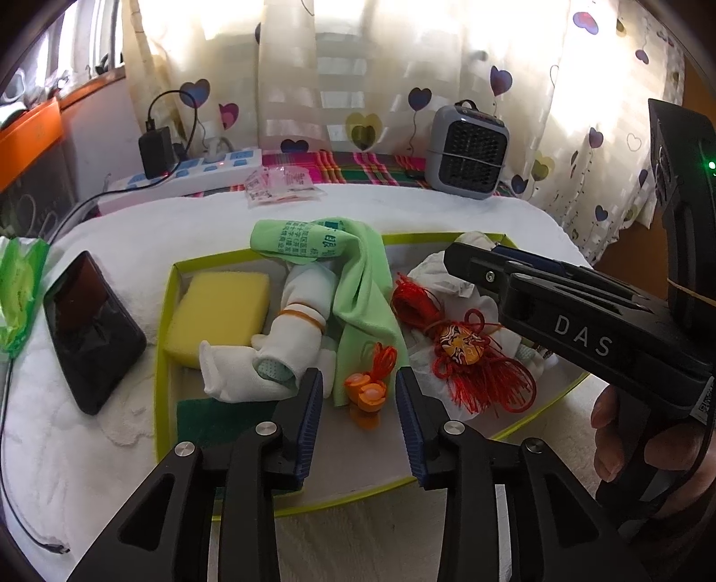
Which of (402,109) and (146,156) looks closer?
(146,156)

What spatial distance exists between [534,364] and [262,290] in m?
0.171

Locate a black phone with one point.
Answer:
(90, 331)

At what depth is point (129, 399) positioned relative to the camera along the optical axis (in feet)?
0.399

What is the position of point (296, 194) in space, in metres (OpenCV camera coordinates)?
(-0.063, -0.114, 0.268)

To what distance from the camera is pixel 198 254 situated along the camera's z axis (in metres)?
0.205

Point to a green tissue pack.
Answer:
[18,287]

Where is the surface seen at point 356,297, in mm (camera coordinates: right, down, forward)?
(0, -3, 147)

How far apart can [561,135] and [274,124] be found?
23.68 inches

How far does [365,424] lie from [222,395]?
6.9cm

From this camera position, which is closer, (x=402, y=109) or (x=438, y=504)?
(x=438, y=504)

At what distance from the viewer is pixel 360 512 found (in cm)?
11.0

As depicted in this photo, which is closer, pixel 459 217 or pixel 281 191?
pixel 281 191

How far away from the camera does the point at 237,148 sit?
0.366 m

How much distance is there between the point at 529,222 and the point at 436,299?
0.303 meters

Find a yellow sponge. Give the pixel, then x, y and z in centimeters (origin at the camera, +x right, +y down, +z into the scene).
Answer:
[219, 309], at (-7.5, 0.3, 13.7)

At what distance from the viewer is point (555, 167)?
0.473 m

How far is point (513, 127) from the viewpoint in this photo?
0.398 metres

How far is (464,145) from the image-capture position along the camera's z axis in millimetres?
308

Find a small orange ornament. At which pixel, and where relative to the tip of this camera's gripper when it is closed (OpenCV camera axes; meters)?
(369,394), offset (0.006, 0.007, -0.009)

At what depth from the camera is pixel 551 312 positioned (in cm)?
6.9

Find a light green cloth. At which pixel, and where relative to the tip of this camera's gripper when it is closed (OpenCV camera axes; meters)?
(363, 296), offset (0.003, -0.039, 0.013)

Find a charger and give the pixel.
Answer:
(156, 153)
